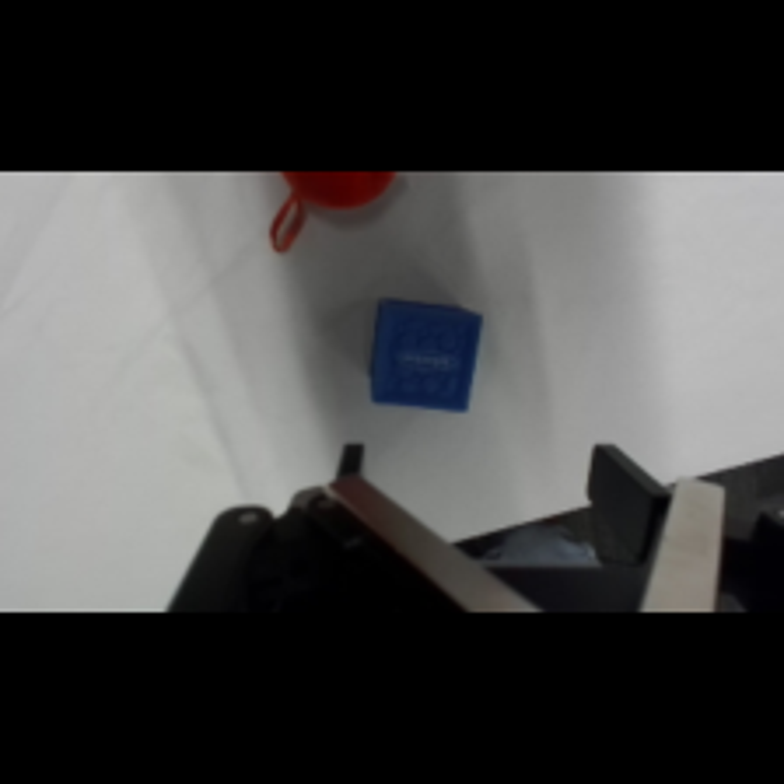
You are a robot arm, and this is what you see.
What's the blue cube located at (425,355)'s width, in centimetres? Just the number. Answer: 5.5
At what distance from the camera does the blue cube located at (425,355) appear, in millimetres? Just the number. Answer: 228
